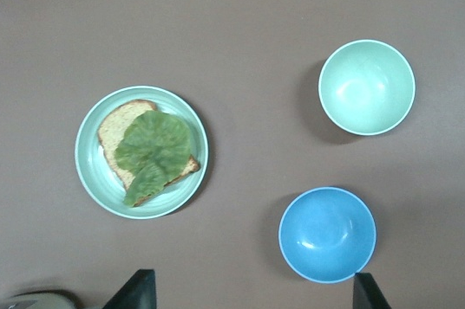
Looking at this frame, should the TCP go left to align with the bowl @ x=366, y=78?
Answer: no
by how far is the bowl @ x=366, y=78 above or below the gripper axis in the wrist cam image
Answer: up: 16.1 centimeters
